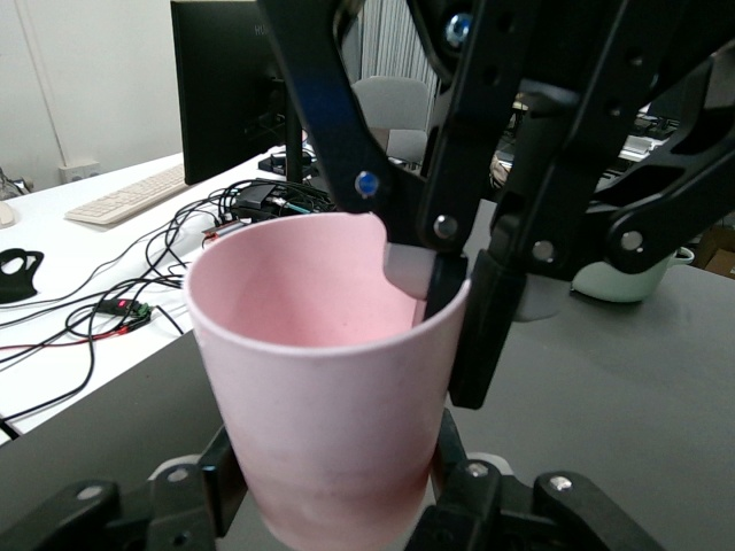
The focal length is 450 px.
How much distance separates the camera from point [64, 28]?
189.7 centimeters

Tell me how far into the scene point [593, 433] sits, measured from the camera.
64.8 centimeters

What depth would a depth sensor at the camera report for point [80, 266]?
86.7 centimeters

